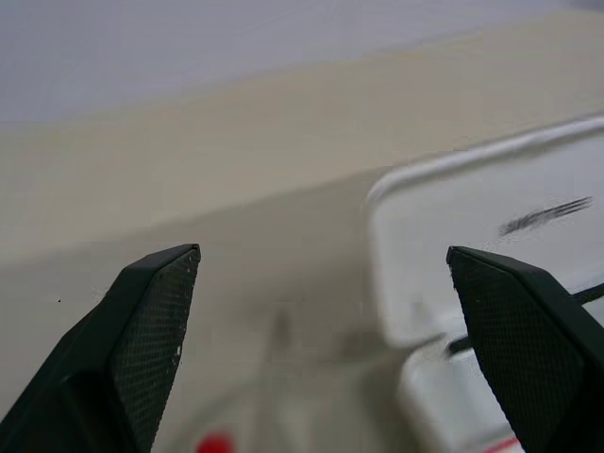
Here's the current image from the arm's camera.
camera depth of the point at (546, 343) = 0.07m
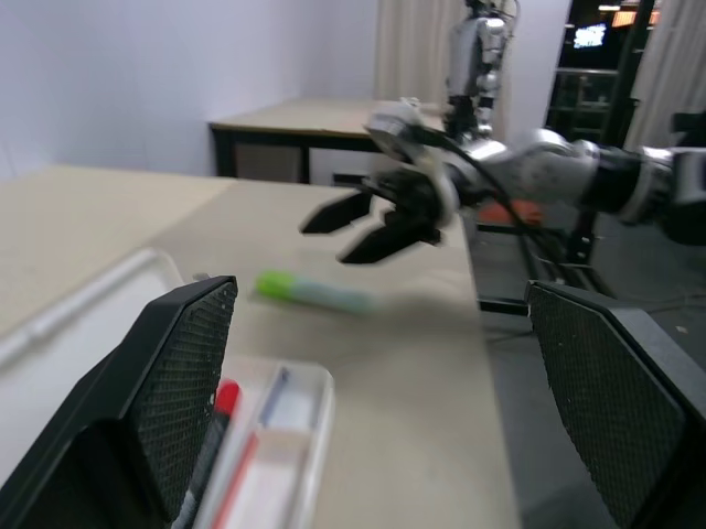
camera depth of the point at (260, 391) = 0.28m
